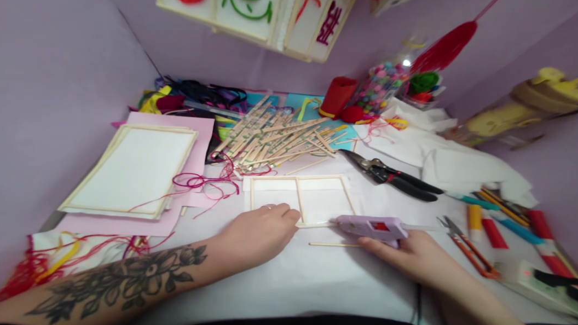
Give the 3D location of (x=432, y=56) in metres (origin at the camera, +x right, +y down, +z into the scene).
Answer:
(0.194, -0.189, 0.261)

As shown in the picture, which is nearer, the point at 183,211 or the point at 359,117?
the point at 183,211

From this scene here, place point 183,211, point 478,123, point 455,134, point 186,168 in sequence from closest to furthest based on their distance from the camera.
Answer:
point 183,211 < point 186,168 < point 478,123 < point 455,134

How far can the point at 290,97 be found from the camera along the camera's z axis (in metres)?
0.49

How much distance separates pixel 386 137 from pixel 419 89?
14.4cm

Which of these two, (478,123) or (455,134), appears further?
(455,134)

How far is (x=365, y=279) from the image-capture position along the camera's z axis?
22.7 centimetres

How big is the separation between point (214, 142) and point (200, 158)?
0.07m

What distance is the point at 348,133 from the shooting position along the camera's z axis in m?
0.42

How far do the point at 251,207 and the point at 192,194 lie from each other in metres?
0.10

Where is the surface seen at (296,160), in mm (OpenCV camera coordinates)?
(15, -4, 351)

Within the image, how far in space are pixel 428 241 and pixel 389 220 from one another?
57 millimetres

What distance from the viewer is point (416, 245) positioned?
20.6 cm

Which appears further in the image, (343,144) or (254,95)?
(254,95)

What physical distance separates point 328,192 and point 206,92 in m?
0.44

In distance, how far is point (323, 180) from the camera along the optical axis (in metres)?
0.32

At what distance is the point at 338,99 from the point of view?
39.6cm

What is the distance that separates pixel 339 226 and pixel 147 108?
1.594ft

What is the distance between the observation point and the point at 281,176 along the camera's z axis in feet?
1.04

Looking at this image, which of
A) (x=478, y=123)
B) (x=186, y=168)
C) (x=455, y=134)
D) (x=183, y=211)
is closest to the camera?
(x=183, y=211)

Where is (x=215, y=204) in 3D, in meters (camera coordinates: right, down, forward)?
(-0.121, 0.093, 0.271)

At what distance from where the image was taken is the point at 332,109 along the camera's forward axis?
0.43 m

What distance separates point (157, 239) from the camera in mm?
229
